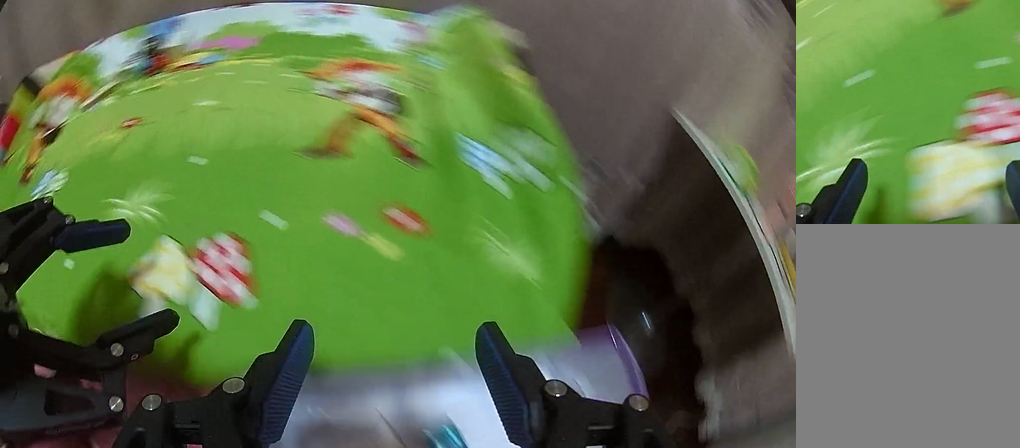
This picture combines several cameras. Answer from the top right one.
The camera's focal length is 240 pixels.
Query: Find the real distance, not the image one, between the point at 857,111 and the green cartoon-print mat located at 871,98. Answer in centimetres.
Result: ~1.6 cm
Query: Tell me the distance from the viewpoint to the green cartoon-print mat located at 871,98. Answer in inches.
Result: ~8.1 in
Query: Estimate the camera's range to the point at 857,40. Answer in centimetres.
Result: ~25.6 cm
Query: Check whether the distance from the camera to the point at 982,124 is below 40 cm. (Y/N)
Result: Y
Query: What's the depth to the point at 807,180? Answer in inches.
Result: ~7.0 in
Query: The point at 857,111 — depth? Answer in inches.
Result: ~8.0 in
